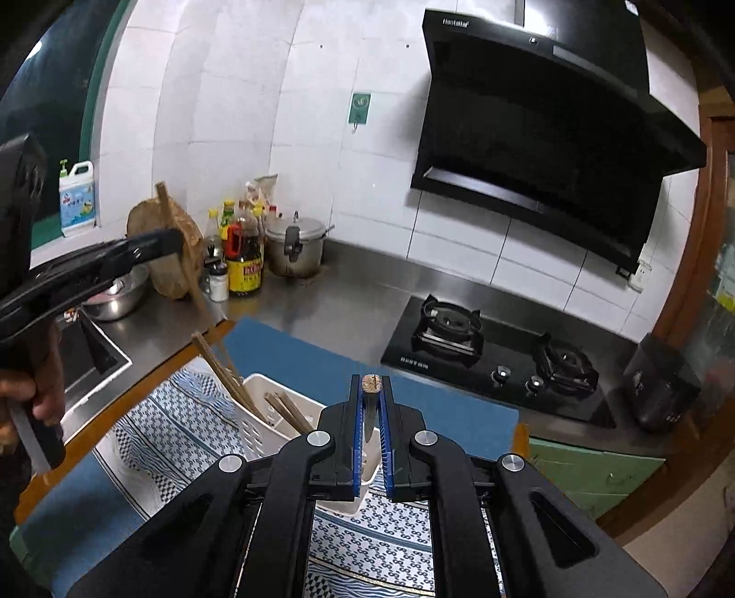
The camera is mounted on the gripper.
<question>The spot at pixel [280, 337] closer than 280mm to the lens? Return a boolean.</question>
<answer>False</answer>
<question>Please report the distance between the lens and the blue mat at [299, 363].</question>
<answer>It's about 581mm away.</answer>
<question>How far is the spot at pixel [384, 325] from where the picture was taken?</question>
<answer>Depth: 828mm.</answer>
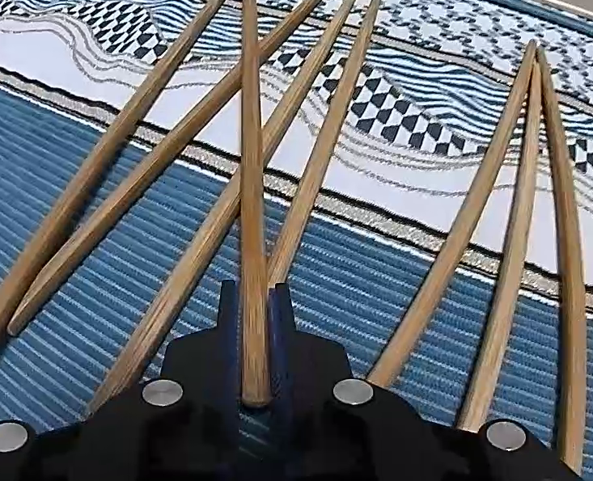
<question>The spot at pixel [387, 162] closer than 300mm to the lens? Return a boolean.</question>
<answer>True</answer>
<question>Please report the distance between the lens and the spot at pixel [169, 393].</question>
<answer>It's about 82mm away.</answer>
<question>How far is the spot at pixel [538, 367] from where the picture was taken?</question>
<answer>Depth: 130mm.</answer>
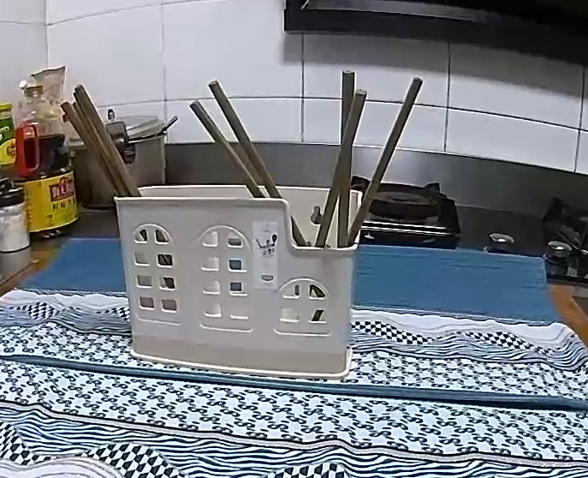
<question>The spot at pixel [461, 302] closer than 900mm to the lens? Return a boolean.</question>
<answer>True</answer>
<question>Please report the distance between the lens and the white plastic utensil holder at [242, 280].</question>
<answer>It's about 401mm away.</answer>
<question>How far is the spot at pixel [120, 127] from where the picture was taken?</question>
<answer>Depth: 999mm.</answer>
